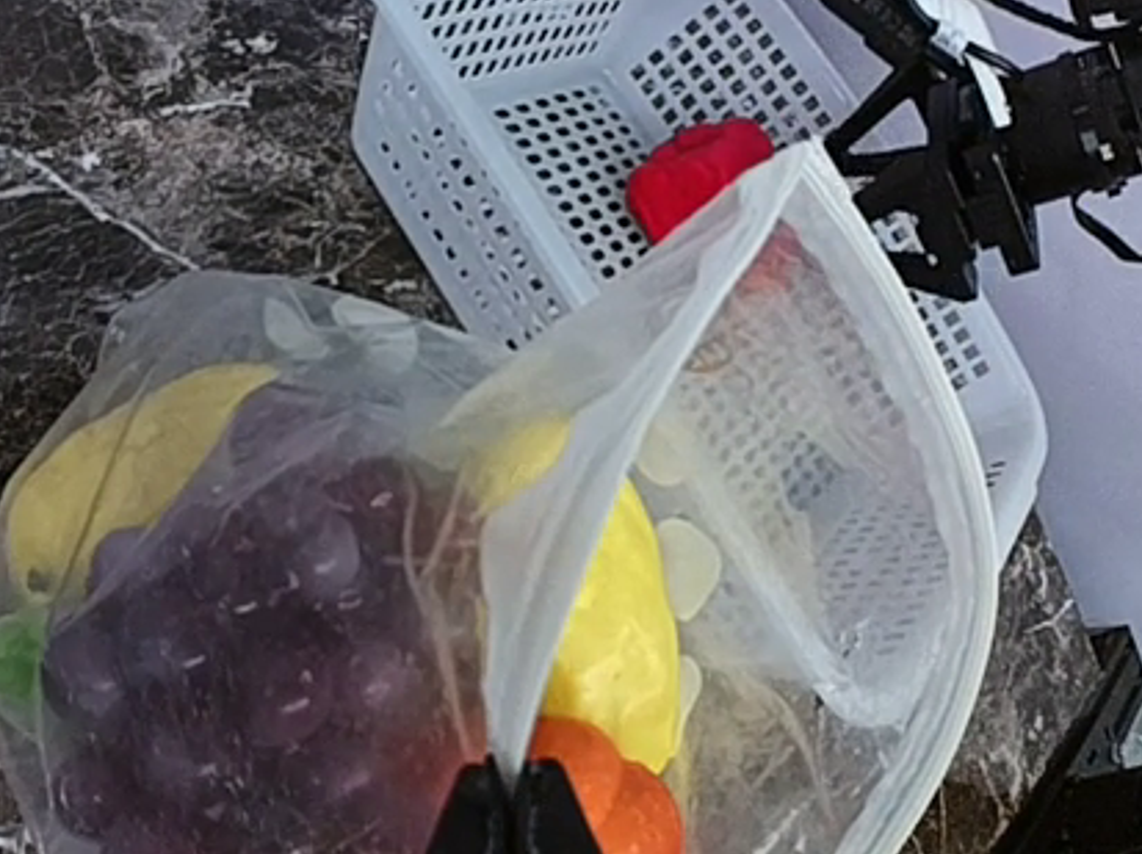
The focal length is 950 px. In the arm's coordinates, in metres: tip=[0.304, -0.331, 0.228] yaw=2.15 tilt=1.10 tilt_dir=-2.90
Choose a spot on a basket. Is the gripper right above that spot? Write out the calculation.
Basket: pixel (554, 34)
Spot straight below the gripper: (132, 809)
Gap right in the picture ~ 0.142 m
Gap up in the picture ~ 0.369 m
Picture right, in the arm's axes = (cos(yaw), sin(yaw)) = (cos(2.15), sin(2.15)) = (-0.547, 0.837)
Picture up, in the arm's axes = (-sin(yaw), cos(yaw)) = (-0.837, -0.547)
Move = gap right * picture right + gap up * picture up = 0.142 * (-0.547, 0.837) + 0.369 * (-0.837, -0.547) = (-0.387, -0.083) m
New position = tip + move = (0.304, -0.331) + (-0.387, -0.083) = (-0.083, -0.414) m
Distance to move = sqrt((-0.387)**2 + (-0.083)**2) = 0.396 m
Lined up (within 0.02 m)? 0.396 >= 0.02, so no
